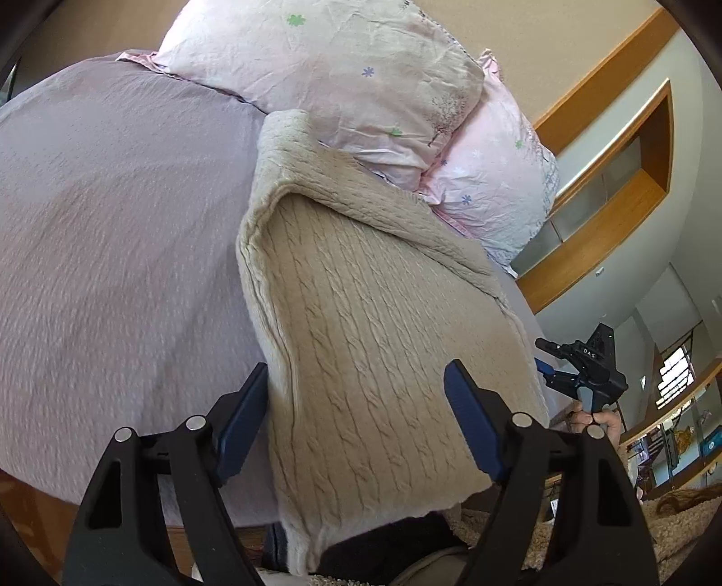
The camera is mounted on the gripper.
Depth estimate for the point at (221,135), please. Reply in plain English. Close to 22.3 centimetres.
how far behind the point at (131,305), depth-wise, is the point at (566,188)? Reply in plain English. Roughly 71.9 centimetres farther from the camera.
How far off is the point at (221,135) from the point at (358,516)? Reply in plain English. Just about 32.3 centimetres.
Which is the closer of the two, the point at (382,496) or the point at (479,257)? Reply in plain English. It looks like the point at (382,496) is nearer.
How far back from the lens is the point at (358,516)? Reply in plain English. Close to 9.8 centimetres.
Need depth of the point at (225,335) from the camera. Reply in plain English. 12.0 centimetres, roughly.
